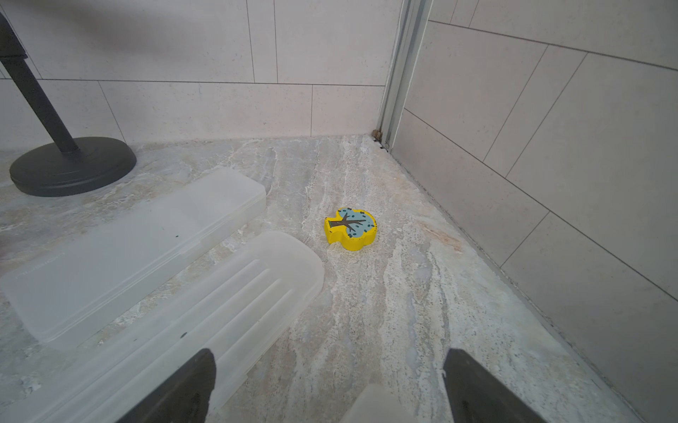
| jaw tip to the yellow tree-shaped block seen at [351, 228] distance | 167 mm |
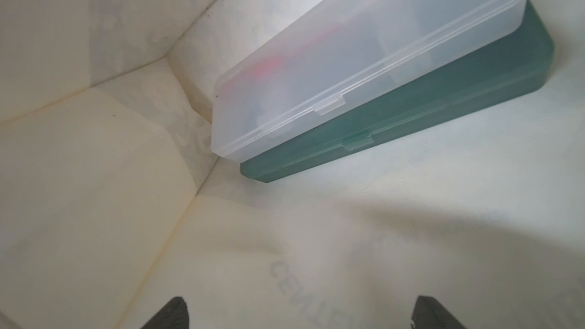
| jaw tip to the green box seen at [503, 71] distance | 130 mm |
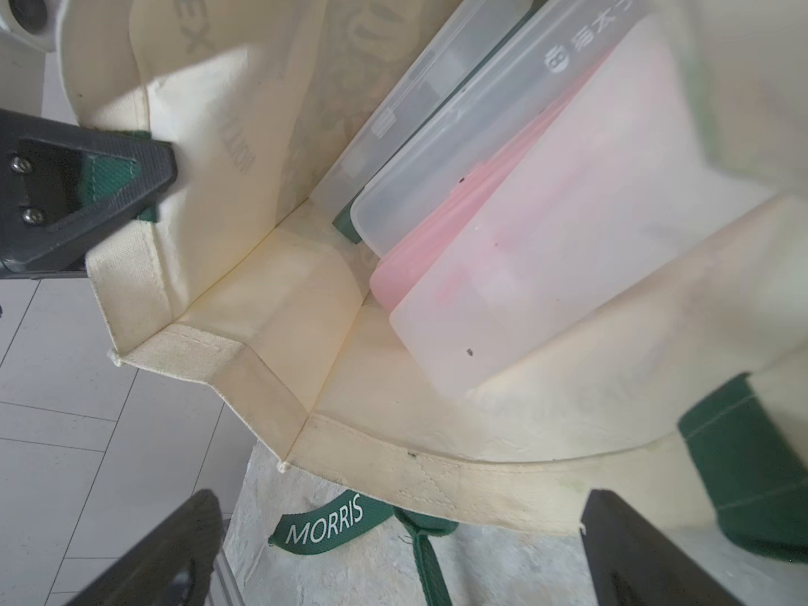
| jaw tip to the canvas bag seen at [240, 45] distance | 188 mm |
